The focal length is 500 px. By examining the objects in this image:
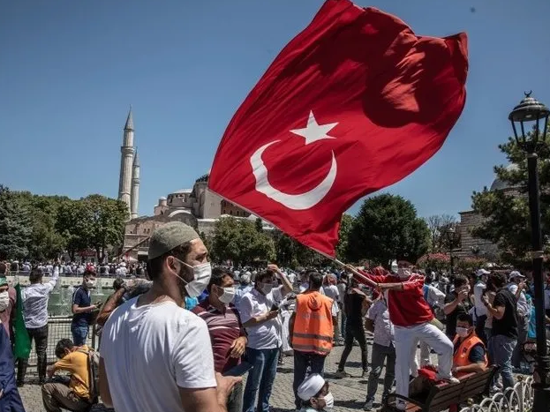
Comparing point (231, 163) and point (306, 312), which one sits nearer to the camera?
point (231, 163)

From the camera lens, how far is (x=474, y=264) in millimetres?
47926

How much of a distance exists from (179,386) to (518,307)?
1110cm

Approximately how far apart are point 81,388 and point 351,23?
5400mm

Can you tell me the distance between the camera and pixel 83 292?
9.11 meters

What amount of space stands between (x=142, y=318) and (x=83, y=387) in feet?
16.5

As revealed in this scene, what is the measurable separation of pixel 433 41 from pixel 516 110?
230 centimetres

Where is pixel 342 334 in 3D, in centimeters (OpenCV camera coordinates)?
(203, 392, 1536)

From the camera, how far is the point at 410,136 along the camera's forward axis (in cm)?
542

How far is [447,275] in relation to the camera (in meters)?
32.1

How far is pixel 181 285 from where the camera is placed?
7.00 ft

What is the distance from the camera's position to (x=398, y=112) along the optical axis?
17.9 feet

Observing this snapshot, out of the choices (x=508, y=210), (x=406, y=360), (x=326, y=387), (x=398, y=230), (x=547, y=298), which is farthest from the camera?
(x=398, y=230)

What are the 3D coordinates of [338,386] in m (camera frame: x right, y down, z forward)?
(1.17, 3.34, 9.32)

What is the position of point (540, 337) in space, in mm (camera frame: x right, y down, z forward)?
(3494, 1731, 6752)

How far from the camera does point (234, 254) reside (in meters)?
74.3

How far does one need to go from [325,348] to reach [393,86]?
3.62 metres

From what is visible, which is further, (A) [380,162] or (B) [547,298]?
(B) [547,298]

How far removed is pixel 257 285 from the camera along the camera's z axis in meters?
7.29

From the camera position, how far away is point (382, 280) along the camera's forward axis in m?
6.56

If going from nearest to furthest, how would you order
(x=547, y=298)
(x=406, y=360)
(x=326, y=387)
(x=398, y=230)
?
1. (x=326, y=387)
2. (x=406, y=360)
3. (x=547, y=298)
4. (x=398, y=230)

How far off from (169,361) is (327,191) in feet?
11.7

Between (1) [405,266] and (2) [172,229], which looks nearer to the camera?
(2) [172,229]
